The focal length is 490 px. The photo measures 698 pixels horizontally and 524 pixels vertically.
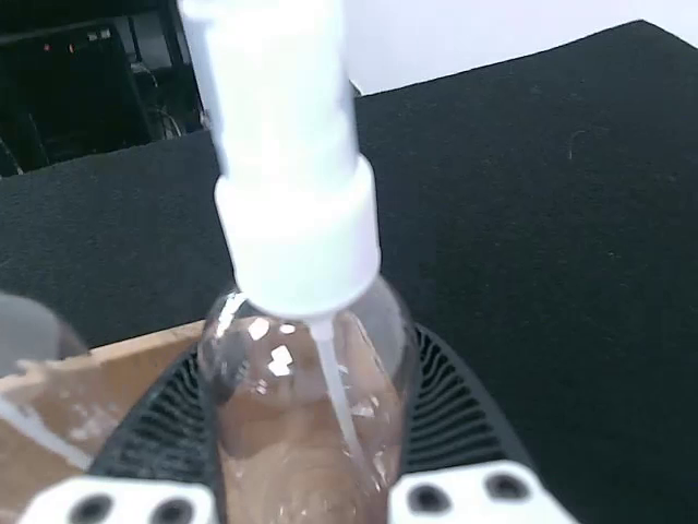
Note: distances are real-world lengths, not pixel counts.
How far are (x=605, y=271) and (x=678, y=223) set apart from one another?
5.3 centimetres

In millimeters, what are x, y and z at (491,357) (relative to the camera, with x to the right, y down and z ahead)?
(59, 40, 198)

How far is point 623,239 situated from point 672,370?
70 millimetres

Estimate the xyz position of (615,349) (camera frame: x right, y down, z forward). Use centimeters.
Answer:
(10.7, 3.7, 19.6)

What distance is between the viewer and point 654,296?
0.211m

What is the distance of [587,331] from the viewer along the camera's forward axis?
0.203 meters

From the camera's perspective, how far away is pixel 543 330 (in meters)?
0.204

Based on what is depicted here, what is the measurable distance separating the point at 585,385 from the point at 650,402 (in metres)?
0.022

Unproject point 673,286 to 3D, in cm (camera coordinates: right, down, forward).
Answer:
(14.2, 1.3, 21.3)

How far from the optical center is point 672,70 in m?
0.333

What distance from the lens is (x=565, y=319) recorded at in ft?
0.680

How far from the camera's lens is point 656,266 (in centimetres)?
22.2

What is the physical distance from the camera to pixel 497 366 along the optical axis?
195mm

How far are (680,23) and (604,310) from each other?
0.290 meters

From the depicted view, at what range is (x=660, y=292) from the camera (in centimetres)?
21.2

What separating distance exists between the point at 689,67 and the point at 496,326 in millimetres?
265

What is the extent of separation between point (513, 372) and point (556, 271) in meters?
0.058

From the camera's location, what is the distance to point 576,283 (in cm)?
21.9
